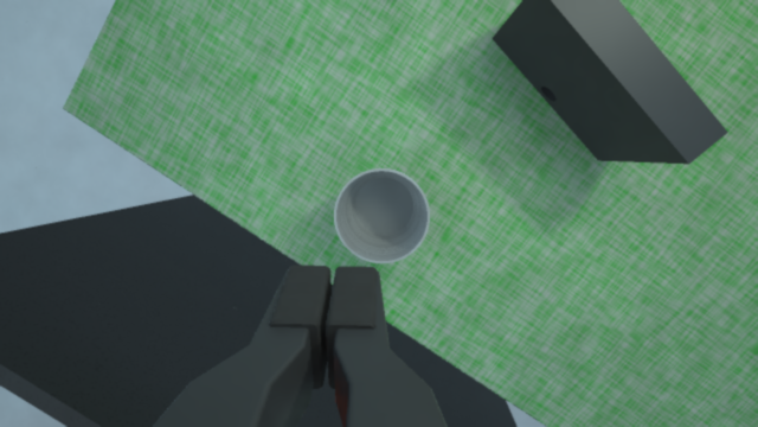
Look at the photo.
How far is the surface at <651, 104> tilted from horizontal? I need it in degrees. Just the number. 0
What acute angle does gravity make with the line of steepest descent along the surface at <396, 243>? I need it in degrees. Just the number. 10
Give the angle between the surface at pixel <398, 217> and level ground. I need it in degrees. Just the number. 0
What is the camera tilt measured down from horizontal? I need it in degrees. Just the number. 81
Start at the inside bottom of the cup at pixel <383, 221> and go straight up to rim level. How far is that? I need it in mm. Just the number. 72
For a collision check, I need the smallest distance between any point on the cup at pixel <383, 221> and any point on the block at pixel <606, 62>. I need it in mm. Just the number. 158
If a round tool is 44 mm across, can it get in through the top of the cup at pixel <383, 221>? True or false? True
